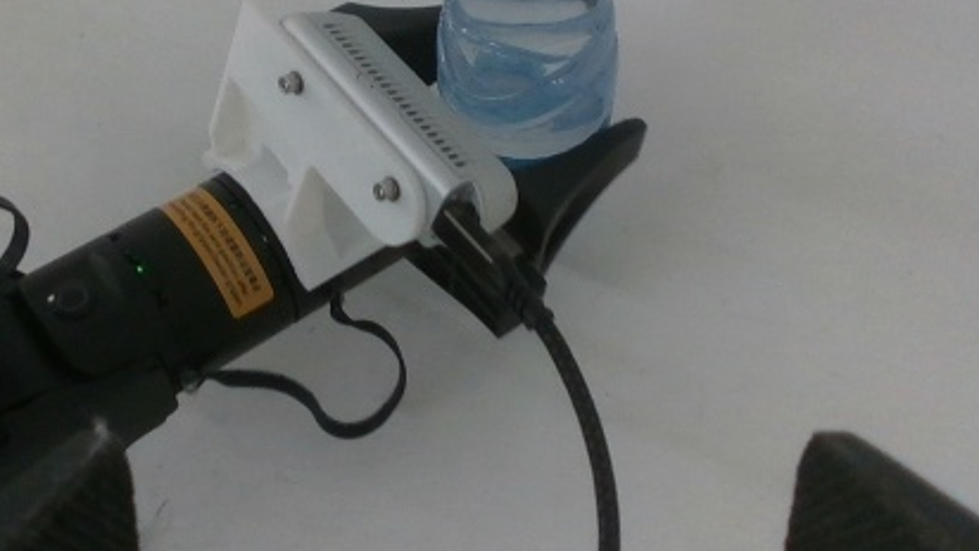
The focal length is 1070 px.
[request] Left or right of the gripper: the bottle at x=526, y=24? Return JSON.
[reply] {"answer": "right"}
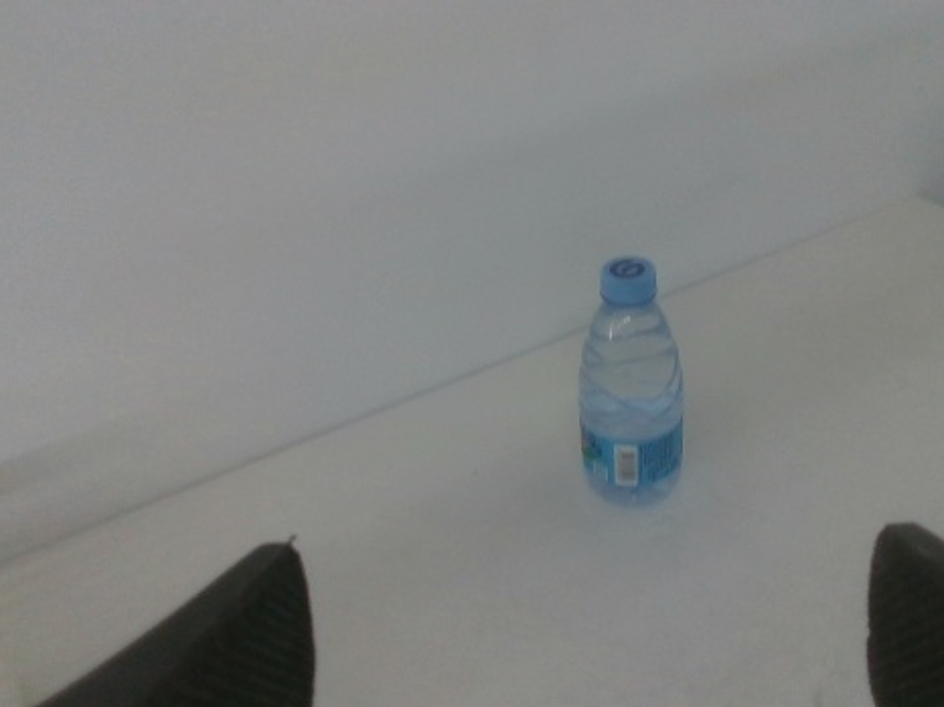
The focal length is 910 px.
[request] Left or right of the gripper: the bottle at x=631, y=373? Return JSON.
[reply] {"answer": "right"}
